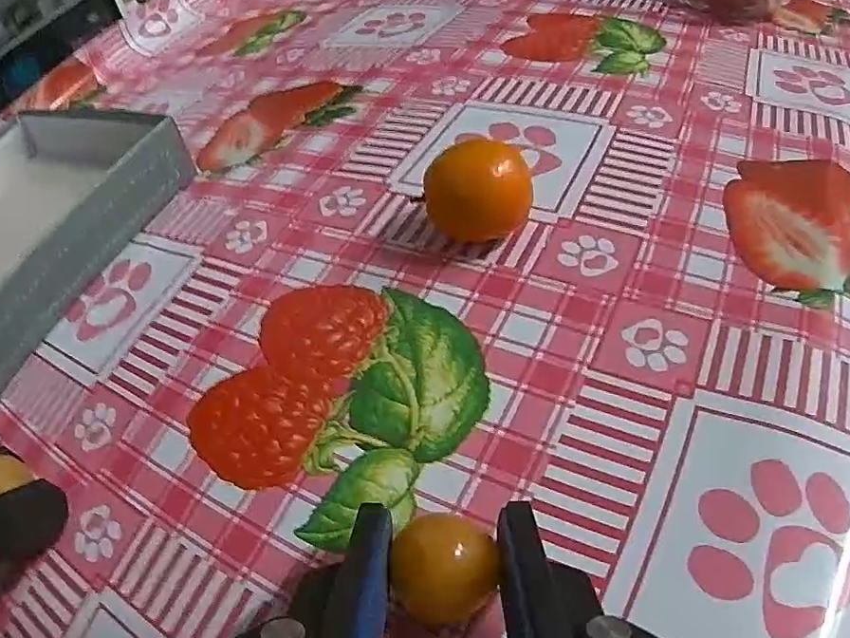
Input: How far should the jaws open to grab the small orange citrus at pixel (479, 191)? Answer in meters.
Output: 0.035 m
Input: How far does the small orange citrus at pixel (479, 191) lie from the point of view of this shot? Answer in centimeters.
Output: 17.3 cm
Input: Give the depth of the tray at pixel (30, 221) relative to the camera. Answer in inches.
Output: 10.7 in
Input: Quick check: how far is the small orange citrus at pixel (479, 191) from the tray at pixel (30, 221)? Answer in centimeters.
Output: 27.3 cm
